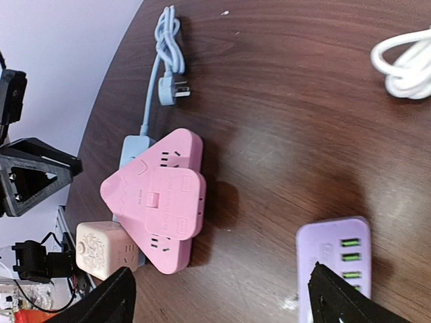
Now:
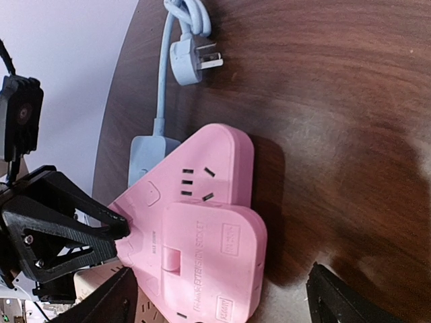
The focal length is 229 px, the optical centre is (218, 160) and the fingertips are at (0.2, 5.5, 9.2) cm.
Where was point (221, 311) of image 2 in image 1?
[180, 226]
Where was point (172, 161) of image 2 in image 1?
[156, 148]
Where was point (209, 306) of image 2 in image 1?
[173, 224]
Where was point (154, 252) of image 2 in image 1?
[140, 203]
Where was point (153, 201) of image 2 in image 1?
[142, 171]
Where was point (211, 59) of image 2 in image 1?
[183, 90]
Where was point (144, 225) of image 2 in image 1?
[134, 187]
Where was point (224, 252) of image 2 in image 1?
[183, 190]
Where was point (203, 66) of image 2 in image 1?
[177, 94]
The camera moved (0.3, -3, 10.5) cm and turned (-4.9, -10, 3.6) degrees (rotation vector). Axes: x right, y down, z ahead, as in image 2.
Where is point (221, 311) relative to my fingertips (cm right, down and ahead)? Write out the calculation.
Same point in image 1: (180, 226)
Lens distortion: too large to triangulate
Depth by eye ≈ 9.3 cm
Right of the camera ≈ 0.1 cm
Down from the camera ≈ 7.2 cm
Offset = (right, down, depth) − fingertips = (0.1, 7.2, 9.3) − (0.2, 5.5, 9.2) = (-0.1, 1.7, 0.1) cm
Would the fingertips close on that exact spot? maybe
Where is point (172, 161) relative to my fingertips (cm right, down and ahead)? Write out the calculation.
Same point in image 1: (156, 148)
Lens distortion: small
Corrected for the turn = (156, 148) rotated by (4.9, 10, -3.6) degrees = (196, 131)
Shift in y = 131 − 161 = -30 px
Pixels from centre = 131 − 160 = -29 px
Depth = (focal length × move down − pixels from centre × move ahead) / shift = (229 × (-3) − (-29) × 10.5) / (-30) = (-687 − (-304.5)) / (-30) = -382.5 / (-30) = 12.8 cm
Right of the camera = (x − centre x) × depth / focal length = (172 − 218) × 12.8 / 229 = -2.6 cm
Down from the camera = (y − centre y) × depth / focal length = (161 − 160) × 12.8 / 229 = 0.1 cm
Offset = (right, down, depth) − fingertips = (-2.6, 0.1, 12.8) − (0.2, 5.5, 9.2) = (-2.8, -5.4, 3.6) cm
Would the fingertips close on that exact spot? no
